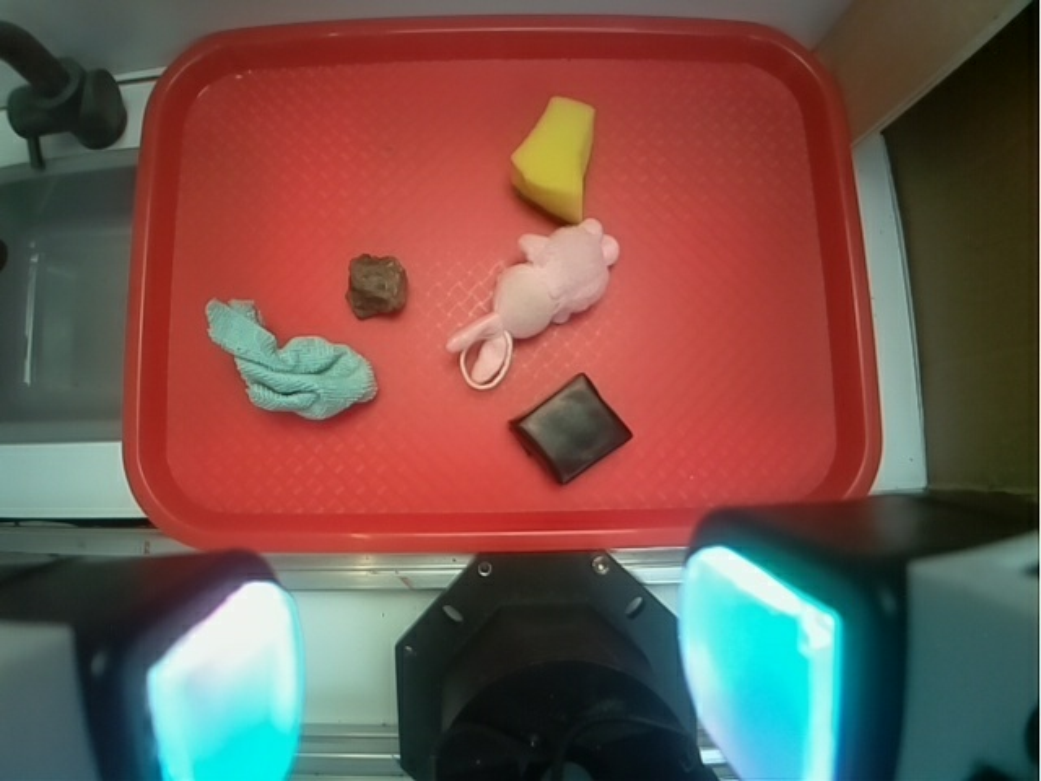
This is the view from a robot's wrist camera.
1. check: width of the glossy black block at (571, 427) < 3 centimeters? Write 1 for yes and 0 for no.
0
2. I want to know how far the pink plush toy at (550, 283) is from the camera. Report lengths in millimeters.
The pink plush toy at (550, 283) sits about 259 millimeters away.
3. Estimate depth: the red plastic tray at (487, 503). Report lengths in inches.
The red plastic tray at (487, 503) sits about 11.3 inches away.
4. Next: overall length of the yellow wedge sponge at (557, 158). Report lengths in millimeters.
That's around 59 millimeters.
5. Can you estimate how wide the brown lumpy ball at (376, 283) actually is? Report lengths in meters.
0.029 meters or so.
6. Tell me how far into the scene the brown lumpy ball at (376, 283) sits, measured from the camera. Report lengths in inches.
It's roughly 10.5 inches from the lens.
